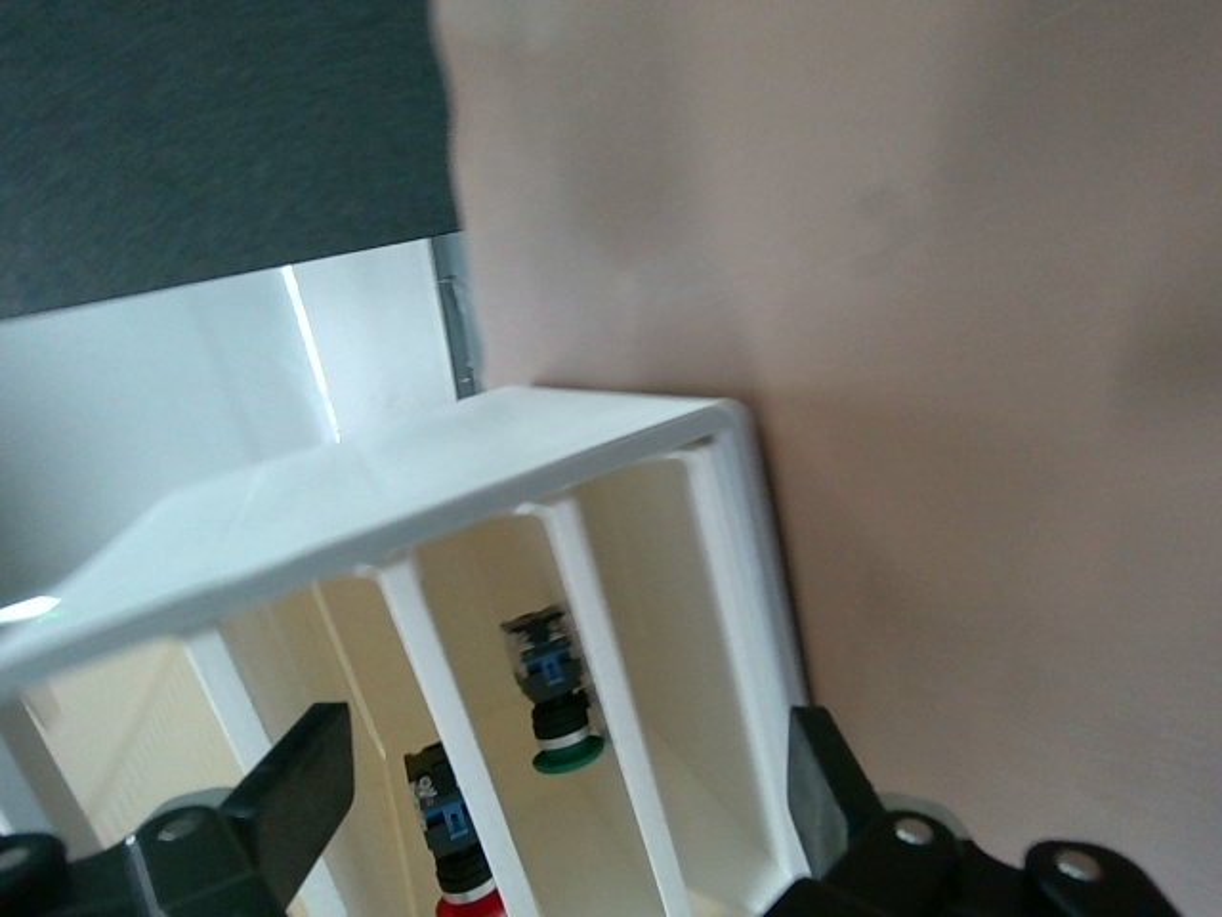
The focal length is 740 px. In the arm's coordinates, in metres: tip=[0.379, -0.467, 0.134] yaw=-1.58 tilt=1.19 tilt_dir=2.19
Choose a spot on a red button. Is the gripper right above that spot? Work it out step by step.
Red button: pixel (455, 851)
Spot straight below the gripper: (1012, 539)
Offset right in the image: about -0.092 m
Offset up in the image: about -0.202 m
Image right, in the arm's axes = (cos(yaw), sin(yaw)) = (cos(-1.58), sin(-1.58)) = (-0.009, -1.000)
Image up, in the arm's axes = (-sin(yaw), cos(yaw)) = (1.000, -0.009)
Move = offset right * image right + offset up * image up = -0.092 * (-0.009, -1.000) + (-0.202) * (1.000, -0.009) = (-0.201, 0.094) m
Target = tip + move = (0.379, -0.467) + (-0.201, 0.094) = (0.178, -0.373) m
Length of the move = sqrt((-0.201)^2 + 0.094^2) = 0.222 m
Lined up (within 0.02 m)? 0.222 >= 0.02, so no
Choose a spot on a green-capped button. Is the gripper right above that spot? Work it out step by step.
Green-capped button: pixel (550, 707)
Spot straight below the gripper: (1012, 539)
Offset right in the image: about -0.131 m
Offset up in the image: about -0.184 m
Image right, in the arm's axes = (cos(yaw), sin(yaw)) = (cos(-1.58), sin(-1.58)) = (-0.009, -1.000)
Image up, in the arm's axes = (-sin(yaw), cos(yaw)) = (1.000, -0.009)
Move = offset right * image right + offset up * image up = -0.131 * (-0.009, -1.000) + (-0.184) * (1.000, -0.009) = (-0.183, 0.133) m
Target = tip + move = (0.379, -0.467) + (-0.183, 0.133) = (0.196, -0.334) m
Length of the move = sqrt((-0.183)^2 + 0.133^2) = 0.226 m
Lined up (within 0.02 m)? 0.226 >= 0.02, so no
